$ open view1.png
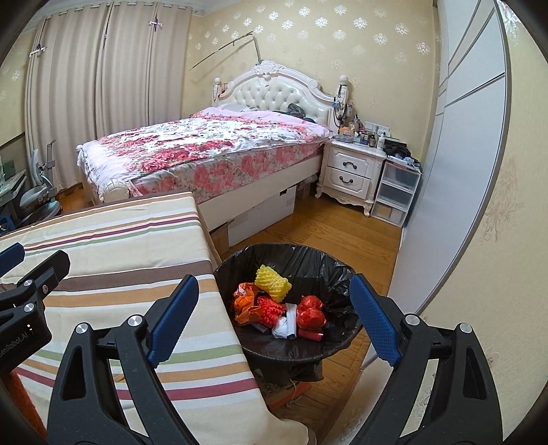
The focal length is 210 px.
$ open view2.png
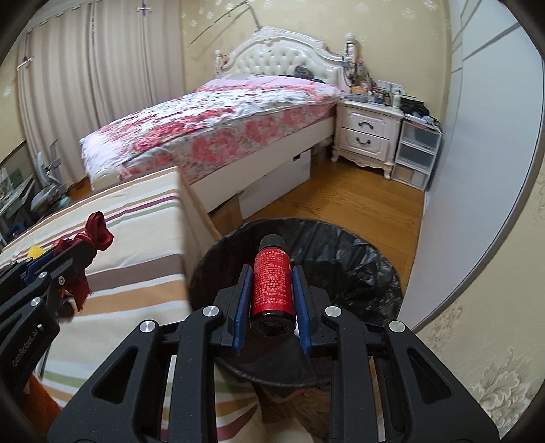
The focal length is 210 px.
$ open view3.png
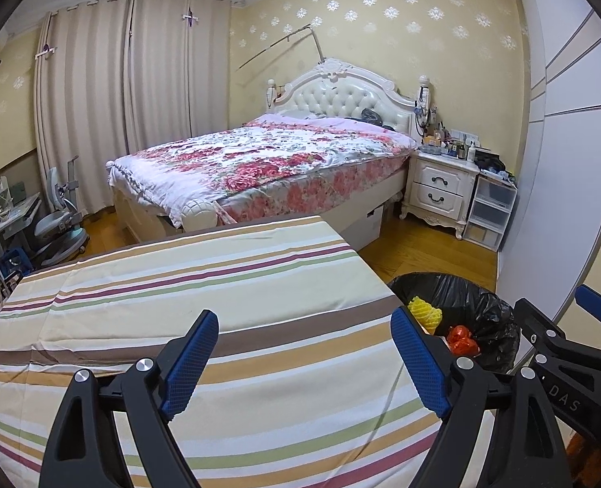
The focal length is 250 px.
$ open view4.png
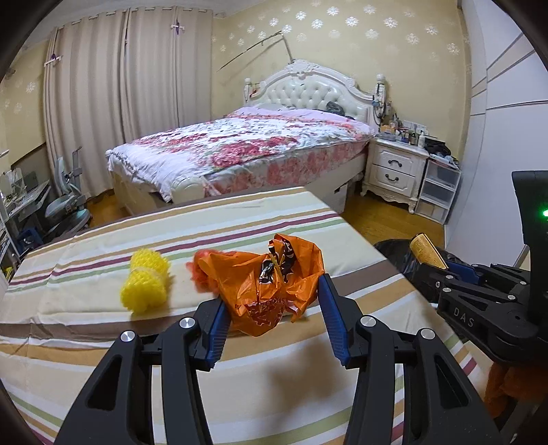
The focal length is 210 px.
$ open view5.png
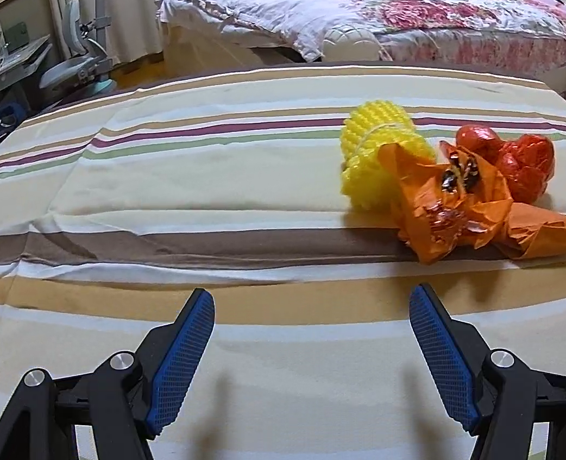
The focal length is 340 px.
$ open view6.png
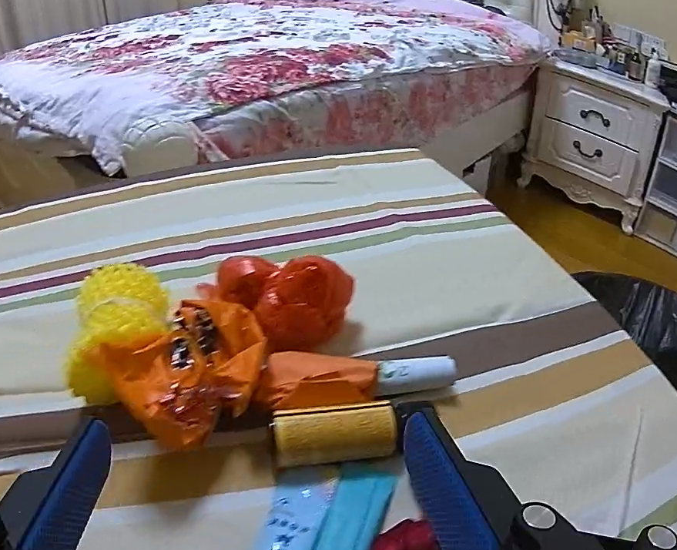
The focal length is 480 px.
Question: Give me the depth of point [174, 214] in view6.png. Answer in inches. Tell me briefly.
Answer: Estimated at 13.7 inches.

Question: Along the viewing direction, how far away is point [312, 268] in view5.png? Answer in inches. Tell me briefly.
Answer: 6.5 inches from the camera.

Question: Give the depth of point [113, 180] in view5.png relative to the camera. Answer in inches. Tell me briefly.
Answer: It's about 9.2 inches away.

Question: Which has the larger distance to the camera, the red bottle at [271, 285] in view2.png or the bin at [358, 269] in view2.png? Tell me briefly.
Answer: The bin is the more distant one.

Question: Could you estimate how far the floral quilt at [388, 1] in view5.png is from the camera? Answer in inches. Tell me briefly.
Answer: Somewhere near 22.8 inches.

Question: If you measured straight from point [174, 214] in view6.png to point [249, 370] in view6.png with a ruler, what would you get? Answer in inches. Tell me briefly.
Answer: Roughly 8.0 inches.

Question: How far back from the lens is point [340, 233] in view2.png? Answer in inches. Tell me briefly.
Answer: About 13.0 inches from the camera.

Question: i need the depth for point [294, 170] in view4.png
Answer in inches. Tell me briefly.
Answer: The depth is 35.4 inches.

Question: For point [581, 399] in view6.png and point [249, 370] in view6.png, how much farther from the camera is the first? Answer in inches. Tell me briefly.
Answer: Point [581, 399] in view6.png is farther by 1.3 inches.

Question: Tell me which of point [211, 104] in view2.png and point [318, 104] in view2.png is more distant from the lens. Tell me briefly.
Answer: Point [318, 104] in view2.png is further away.

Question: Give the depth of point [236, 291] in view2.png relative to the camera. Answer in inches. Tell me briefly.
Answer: The camera is 3.7 inches from point [236, 291] in view2.png.

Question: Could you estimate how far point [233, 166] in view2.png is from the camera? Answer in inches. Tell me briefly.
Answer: Roughly 35.9 inches from the viewpoint.

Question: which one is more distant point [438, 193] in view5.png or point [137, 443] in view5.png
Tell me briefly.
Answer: I think point [438, 193] in view5.png.

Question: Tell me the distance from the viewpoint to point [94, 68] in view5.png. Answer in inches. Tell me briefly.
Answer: Estimated at 65.2 inches.

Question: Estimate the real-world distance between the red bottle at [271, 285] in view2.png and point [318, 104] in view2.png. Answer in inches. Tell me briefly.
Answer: About 55.3 inches.

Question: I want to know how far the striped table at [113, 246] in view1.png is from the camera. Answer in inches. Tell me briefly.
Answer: Somewhere near 11.3 inches.

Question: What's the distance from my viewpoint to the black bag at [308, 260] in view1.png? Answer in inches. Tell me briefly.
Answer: The black bag at [308, 260] in view1.png sits about 17.1 inches away.

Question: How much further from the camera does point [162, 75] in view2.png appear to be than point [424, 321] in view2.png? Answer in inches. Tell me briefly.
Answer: Looks like 69.1 inches.

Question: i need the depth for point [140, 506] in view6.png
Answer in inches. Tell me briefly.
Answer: Depth: 6.4 inches.

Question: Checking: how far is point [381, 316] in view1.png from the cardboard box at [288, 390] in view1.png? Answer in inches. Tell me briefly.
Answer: Estimated: 19.7 inches.

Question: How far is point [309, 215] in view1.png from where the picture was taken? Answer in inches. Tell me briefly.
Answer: Somewhere near 65.9 inches.

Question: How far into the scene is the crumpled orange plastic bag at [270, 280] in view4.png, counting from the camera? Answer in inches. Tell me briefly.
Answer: It's about 4.5 inches away.

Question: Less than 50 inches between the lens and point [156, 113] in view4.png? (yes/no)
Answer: No

